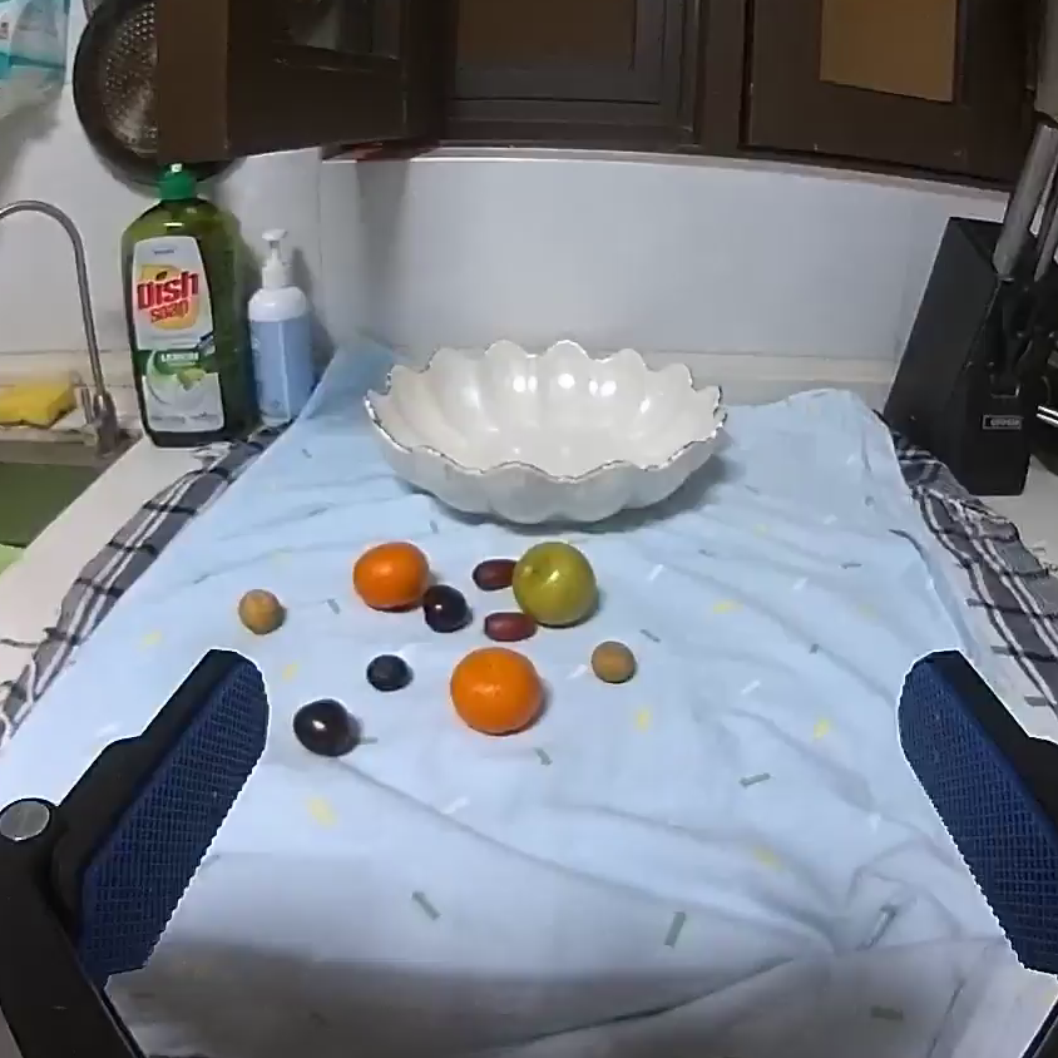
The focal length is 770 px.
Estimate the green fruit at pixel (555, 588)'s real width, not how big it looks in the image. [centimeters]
Approx. 4.8 centimeters

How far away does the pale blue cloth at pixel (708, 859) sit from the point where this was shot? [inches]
Approx. 11.1 inches

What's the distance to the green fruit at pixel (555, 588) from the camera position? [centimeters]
Approx. 42.9 centimeters

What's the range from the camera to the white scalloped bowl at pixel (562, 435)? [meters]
Approx. 0.687 meters

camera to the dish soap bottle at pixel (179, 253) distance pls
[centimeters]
Approx. 58.5 centimeters

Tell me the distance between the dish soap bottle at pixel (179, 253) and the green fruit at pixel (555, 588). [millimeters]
Approx. 435 millimeters

